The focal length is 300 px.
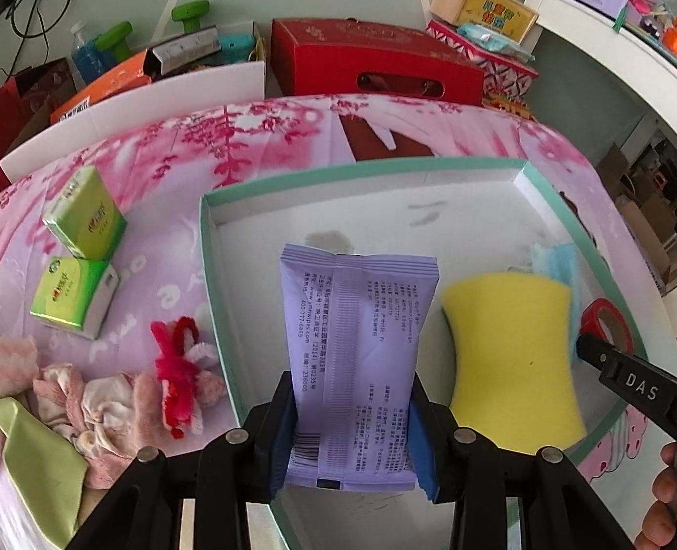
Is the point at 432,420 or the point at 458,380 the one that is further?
the point at 458,380

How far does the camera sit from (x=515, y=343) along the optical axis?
0.127m

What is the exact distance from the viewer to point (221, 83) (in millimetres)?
280

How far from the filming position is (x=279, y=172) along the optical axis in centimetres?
22.8

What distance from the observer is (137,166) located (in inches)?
8.74

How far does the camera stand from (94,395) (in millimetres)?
104

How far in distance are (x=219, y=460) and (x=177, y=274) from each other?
0.140 m

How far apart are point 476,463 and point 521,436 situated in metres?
0.072

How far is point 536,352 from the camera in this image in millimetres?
121

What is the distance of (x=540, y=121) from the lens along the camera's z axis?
846 mm

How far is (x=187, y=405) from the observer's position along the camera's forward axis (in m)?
0.111

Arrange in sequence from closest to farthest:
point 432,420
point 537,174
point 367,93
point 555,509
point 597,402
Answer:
1. point 555,509
2. point 432,420
3. point 597,402
4. point 537,174
5. point 367,93

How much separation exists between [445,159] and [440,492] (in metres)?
0.227

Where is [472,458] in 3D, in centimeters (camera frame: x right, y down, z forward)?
(3.5, 4.7, 6.2)

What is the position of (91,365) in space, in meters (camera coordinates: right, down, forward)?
(-0.153, 0.051, 0.133)

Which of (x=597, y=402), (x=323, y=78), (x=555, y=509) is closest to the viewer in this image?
(x=555, y=509)

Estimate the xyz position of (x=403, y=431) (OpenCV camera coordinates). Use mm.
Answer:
(23, 56, 95)

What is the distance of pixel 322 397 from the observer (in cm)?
9.8

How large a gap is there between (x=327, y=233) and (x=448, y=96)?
40.2 cm

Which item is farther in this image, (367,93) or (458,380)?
(367,93)

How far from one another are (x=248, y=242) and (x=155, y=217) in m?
0.083

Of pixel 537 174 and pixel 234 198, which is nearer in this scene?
pixel 234 198

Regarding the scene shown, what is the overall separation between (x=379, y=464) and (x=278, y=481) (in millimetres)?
43
